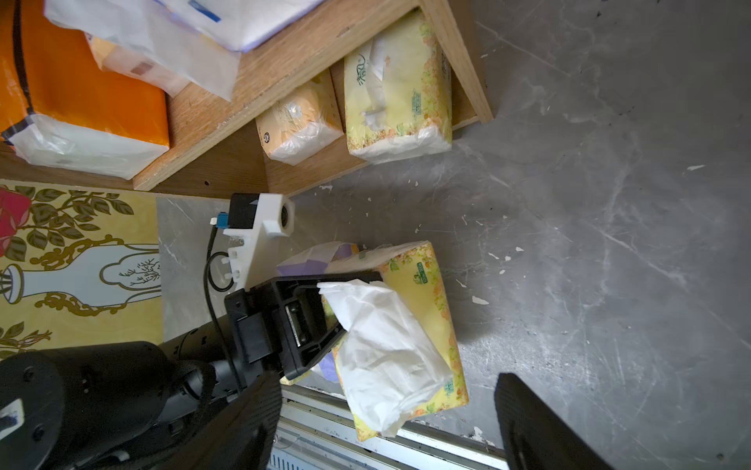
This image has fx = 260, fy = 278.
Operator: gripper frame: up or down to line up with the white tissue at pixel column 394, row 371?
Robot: Down.
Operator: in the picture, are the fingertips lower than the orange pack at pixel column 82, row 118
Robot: Yes.
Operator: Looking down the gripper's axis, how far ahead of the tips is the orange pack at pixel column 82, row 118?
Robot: 11.8 cm.
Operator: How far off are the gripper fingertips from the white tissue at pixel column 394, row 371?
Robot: 6.3 cm.
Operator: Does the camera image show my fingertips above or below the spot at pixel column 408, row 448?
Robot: Above.
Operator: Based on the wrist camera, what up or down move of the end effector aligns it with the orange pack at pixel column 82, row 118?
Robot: Up: 7.5 cm.
